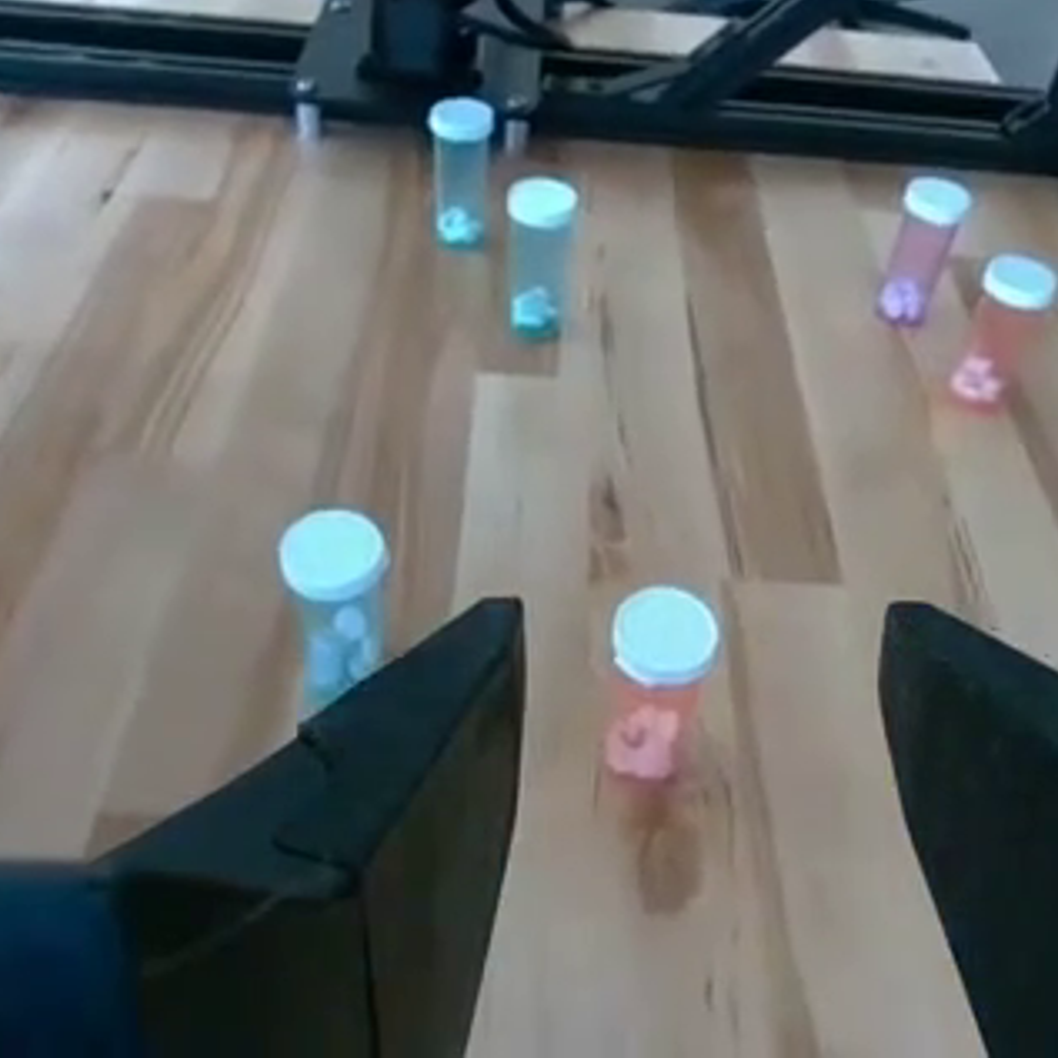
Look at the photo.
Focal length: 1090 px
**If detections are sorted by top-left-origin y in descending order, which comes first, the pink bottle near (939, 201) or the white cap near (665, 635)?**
the white cap

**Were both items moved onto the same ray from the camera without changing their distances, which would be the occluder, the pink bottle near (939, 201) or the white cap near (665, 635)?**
the white cap

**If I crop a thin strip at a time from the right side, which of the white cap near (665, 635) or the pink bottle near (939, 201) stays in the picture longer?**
the white cap

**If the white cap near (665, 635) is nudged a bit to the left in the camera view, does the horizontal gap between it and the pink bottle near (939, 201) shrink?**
no

